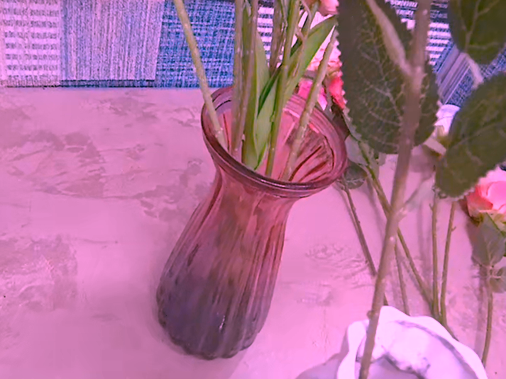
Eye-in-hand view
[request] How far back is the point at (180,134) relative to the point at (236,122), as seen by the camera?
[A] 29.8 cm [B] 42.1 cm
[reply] [A]
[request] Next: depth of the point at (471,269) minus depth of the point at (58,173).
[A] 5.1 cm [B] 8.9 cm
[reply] [B]
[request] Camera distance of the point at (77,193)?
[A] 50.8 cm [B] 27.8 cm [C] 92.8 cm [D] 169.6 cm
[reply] [A]
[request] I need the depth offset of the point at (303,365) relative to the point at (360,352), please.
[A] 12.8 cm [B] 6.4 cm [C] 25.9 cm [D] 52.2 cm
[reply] [C]
